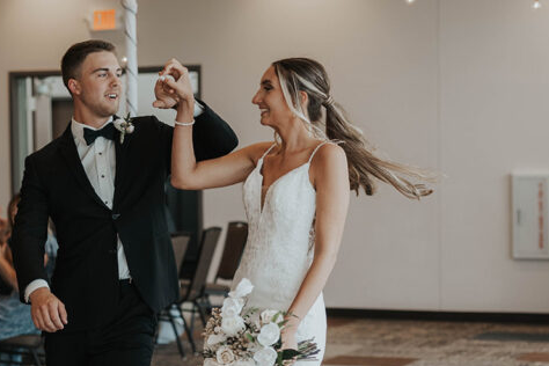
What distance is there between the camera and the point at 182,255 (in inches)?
395

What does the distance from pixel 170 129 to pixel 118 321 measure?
62cm

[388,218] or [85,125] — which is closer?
[85,125]

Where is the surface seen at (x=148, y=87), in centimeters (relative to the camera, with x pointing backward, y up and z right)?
(-1291, 94, -124)

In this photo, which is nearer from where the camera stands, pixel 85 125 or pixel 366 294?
pixel 85 125

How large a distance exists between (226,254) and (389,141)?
261 cm

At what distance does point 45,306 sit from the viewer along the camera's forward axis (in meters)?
3.62

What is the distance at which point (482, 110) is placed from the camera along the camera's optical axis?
1196 centimetres

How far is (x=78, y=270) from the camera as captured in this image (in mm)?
3864

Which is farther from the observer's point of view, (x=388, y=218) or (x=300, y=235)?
(x=388, y=218)

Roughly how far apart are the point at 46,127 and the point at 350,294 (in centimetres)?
360

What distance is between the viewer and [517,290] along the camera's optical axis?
11933 mm

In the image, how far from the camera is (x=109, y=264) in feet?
12.6

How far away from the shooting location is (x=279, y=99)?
3.66m

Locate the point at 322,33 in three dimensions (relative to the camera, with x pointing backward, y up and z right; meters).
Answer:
(-12.41, 1.41, 0.45)

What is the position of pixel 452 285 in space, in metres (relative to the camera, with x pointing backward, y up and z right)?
(-12.12, -0.94, 1.63)

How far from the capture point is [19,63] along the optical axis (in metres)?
13.2

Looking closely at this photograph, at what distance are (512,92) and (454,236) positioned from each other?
1.41 meters

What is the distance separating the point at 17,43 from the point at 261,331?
1039 centimetres

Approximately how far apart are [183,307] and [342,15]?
3136 millimetres

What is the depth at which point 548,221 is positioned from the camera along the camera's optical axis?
11.8 metres
